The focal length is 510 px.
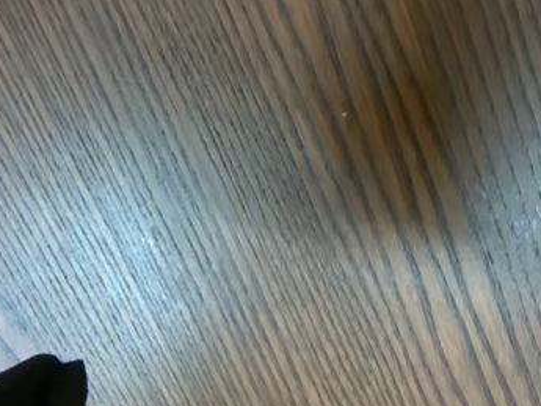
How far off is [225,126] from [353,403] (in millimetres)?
109

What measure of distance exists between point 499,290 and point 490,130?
5.3 cm

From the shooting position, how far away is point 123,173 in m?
0.17

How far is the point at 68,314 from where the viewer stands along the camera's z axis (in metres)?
0.19

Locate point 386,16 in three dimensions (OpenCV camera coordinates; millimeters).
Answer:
(33, -52, 141)

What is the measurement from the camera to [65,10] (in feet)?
0.52

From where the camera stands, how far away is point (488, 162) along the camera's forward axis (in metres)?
0.15

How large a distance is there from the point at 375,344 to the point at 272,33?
10.7 centimetres

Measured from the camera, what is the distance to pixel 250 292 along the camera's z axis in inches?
6.93

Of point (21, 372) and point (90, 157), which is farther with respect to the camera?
point (90, 157)

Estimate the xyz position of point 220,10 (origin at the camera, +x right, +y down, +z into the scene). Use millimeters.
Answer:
(-14, -56, 149)

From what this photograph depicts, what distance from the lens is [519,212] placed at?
0.491 feet

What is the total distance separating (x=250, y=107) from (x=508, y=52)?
7.6 cm

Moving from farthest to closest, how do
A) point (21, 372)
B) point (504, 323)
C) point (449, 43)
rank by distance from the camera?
1. point (504, 323)
2. point (449, 43)
3. point (21, 372)

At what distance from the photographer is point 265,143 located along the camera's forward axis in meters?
0.16

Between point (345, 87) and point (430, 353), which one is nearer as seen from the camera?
point (345, 87)

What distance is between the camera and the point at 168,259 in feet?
0.58

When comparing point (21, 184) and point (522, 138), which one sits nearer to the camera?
point (522, 138)

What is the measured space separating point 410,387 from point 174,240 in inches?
3.82

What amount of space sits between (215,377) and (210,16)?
125 millimetres

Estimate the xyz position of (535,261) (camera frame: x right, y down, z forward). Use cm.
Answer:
(8.4, 1.8, 15.3)

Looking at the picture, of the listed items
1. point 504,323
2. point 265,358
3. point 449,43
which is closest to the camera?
point 449,43

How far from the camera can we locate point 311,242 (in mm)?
166
